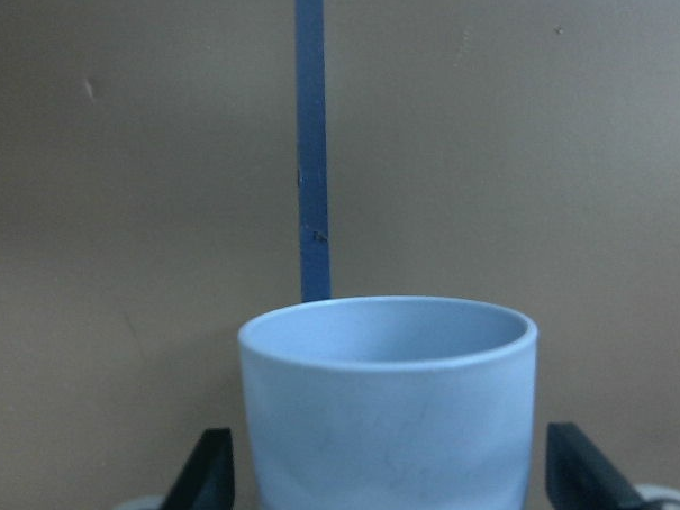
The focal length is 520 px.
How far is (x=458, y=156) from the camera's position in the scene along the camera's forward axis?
0.615 feet

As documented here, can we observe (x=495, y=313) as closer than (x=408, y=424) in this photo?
No

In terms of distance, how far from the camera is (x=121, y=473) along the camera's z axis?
0.570 ft

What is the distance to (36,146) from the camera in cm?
17.2

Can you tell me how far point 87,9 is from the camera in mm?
174

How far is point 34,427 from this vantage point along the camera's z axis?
0.561ft

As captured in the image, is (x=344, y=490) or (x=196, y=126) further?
(x=196, y=126)

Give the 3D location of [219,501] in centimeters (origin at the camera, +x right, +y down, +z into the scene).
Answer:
(-3.0, 6.3, 13.3)

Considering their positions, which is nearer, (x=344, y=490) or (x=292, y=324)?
(x=344, y=490)

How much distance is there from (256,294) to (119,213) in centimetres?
5.3

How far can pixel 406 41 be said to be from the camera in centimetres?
18.6

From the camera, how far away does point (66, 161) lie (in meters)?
0.173

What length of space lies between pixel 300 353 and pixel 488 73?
0.395 ft

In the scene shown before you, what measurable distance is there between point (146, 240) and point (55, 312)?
3.7cm

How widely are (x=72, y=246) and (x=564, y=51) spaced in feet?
0.616

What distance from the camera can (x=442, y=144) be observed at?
0.613 ft

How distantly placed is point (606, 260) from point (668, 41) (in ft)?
0.290

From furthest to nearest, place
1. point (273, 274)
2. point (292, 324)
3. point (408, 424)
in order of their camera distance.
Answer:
point (273, 274), point (292, 324), point (408, 424)

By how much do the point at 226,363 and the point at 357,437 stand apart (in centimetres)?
8.2

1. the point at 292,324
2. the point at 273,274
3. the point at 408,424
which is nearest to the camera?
the point at 408,424

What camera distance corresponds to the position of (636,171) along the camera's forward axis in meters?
0.195

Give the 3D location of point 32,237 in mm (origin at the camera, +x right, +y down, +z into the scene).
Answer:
(-101, -6, 172)

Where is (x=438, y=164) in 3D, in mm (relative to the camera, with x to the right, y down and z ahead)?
(35, -32, 187)
